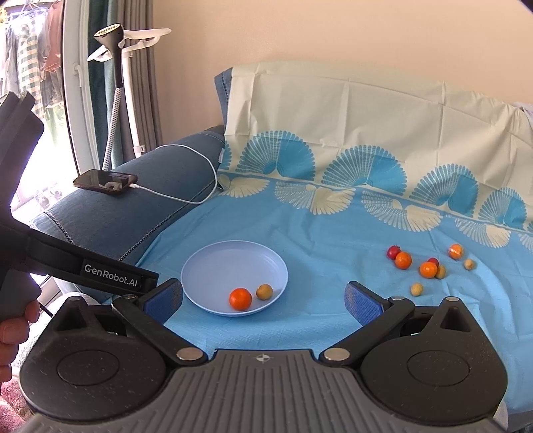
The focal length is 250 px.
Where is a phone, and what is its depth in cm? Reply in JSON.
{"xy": [105, 182], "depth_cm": 46.1}
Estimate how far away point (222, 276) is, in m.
0.471
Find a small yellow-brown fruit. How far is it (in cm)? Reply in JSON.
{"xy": [264, 291], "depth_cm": 41.8}
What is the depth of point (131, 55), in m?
0.689
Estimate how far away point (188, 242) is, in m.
0.571
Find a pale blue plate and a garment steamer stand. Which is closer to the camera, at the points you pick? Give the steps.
Pale blue plate: at (220, 263), depth ≈ 50.0 cm
Garment steamer stand: at (117, 67), depth ≈ 67.4 cm
Depths: 50.0 < 67.4
Closer: pale blue plate
